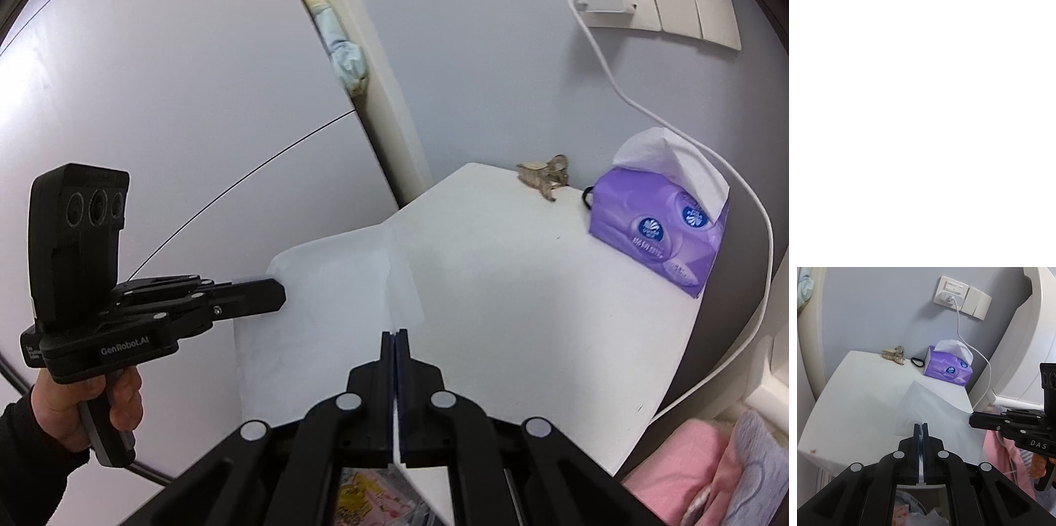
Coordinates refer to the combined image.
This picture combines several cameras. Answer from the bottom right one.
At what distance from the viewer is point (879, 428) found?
0.229 metres

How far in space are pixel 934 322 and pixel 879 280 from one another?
0.648ft

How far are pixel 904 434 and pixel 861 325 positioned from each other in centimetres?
35.2

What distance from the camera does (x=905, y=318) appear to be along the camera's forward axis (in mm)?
335

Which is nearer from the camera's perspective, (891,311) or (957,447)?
(957,447)

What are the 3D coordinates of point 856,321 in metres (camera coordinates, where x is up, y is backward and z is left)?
(0.215, -0.312, 0.196)

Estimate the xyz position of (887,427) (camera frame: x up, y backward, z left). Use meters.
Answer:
(-0.056, -0.235, 0.070)

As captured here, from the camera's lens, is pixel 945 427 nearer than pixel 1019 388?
Yes

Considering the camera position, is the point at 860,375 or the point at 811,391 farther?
the point at 811,391

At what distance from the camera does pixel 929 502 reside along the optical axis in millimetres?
510

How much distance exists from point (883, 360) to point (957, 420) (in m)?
0.298

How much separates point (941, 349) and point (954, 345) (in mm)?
36

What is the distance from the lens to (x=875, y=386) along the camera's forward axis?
298mm

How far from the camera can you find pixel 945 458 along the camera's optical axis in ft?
0.231

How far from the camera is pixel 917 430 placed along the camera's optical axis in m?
0.105

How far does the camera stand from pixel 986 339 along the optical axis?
0.401 m

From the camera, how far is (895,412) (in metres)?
0.264
